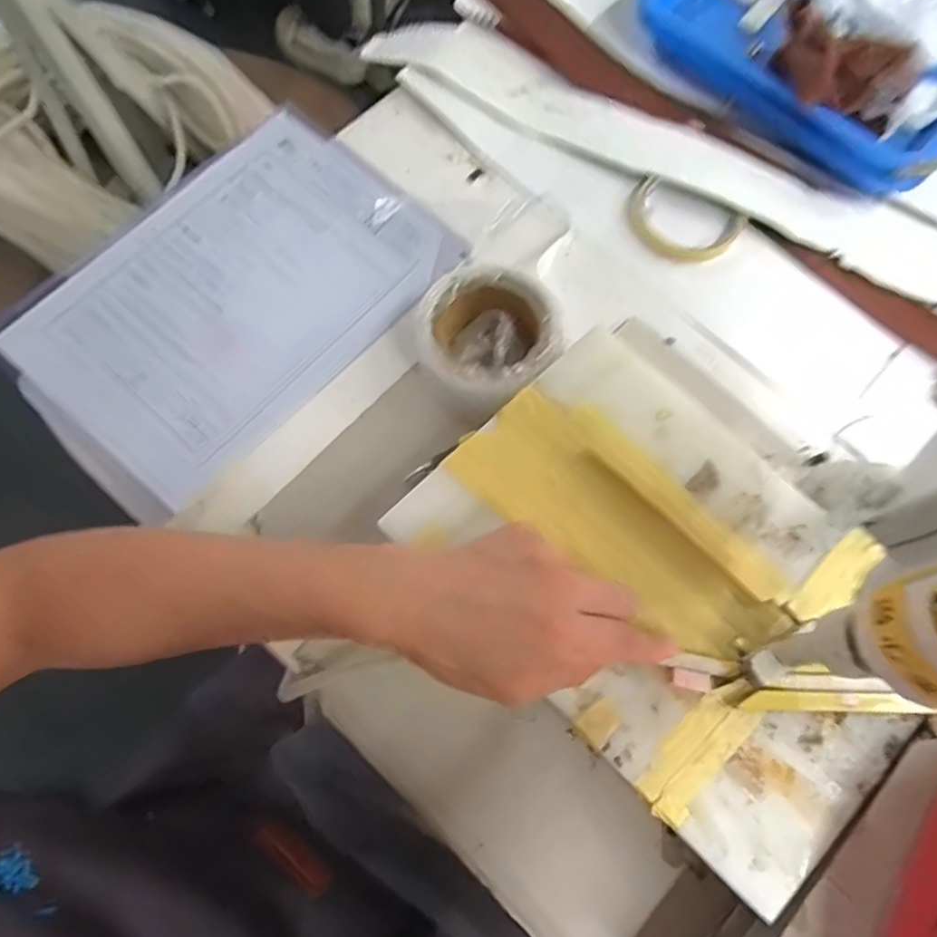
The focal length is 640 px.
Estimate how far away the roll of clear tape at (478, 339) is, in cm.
46.2
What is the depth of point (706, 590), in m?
0.362
